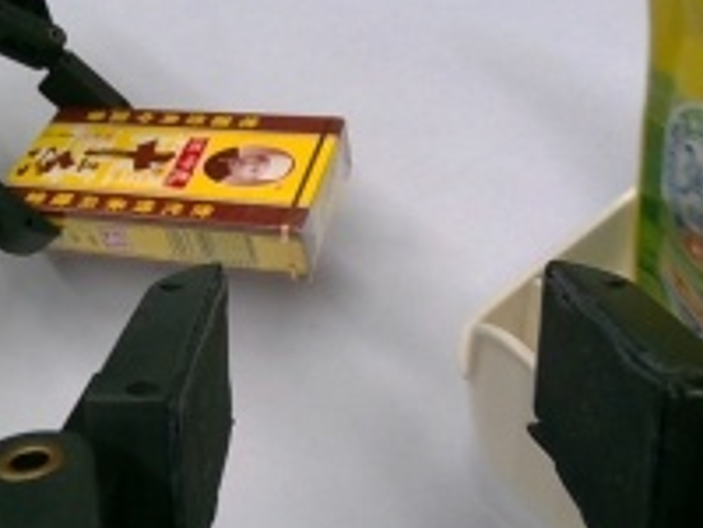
Looking through the camera, the box seen at (181, 188) is about 257 mm away.
The distance from the point at (391, 399) to the box seen at (181, 188) is 103 mm.
Measured from the camera, the point at (353, 353) is 281 mm away.
Looking at the point at (469, 212) and the point at (564, 357), what sits nearer the lens is the point at (564, 357).
